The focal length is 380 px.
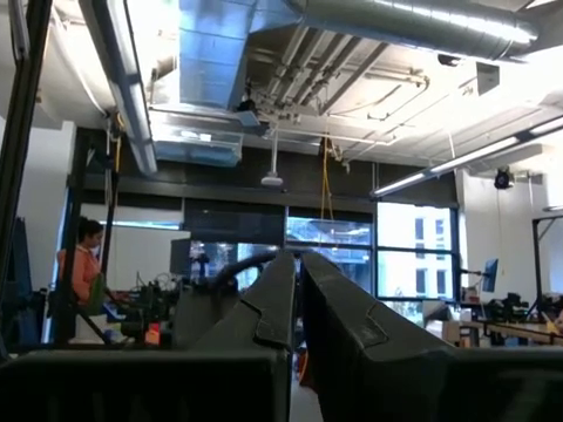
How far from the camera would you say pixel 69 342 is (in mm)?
1876

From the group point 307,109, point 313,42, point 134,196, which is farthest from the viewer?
point 134,196

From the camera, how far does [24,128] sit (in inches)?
28.59

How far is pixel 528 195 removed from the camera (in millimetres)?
4975

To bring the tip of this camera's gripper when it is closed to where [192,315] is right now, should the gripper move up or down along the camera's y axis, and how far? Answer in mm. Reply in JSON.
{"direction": "down", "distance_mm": 50}

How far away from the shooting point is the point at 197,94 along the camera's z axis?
3.227 meters

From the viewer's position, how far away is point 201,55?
8.748ft

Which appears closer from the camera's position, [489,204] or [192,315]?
[192,315]

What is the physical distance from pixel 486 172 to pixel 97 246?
4674 mm

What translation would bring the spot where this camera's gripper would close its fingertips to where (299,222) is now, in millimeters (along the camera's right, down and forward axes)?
(226, 127, 4925)

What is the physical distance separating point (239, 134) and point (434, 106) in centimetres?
197.8

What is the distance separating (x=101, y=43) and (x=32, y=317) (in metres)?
1.684

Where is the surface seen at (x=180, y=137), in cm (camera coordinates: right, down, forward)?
(-112.1, -80.9, 419.3)

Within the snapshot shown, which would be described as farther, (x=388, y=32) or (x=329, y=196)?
(x=329, y=196)

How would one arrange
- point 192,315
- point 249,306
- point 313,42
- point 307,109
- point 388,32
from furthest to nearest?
point 307,109, point 313,42, point 388,32, point 192,315, point 249,306

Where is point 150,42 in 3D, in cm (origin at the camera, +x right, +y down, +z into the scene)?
(-104.1, -133.9, 299.5)

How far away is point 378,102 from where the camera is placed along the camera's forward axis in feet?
12.701

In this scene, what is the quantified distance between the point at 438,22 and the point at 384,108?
6.067 feet

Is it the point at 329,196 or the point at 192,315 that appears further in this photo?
the point at 329,196

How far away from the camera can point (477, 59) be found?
93.99 inches

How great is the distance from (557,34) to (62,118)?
170.21 inches

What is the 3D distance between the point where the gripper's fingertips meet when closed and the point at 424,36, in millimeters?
2456

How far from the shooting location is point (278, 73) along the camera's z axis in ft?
11.079

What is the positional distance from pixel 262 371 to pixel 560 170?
5841 millimetres

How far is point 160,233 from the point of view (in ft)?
15.445

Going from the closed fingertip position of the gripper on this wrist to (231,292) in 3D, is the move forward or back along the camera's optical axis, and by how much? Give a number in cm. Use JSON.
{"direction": "forward", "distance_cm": 15.5}

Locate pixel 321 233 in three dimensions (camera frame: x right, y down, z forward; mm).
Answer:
(524, 298, 5046)
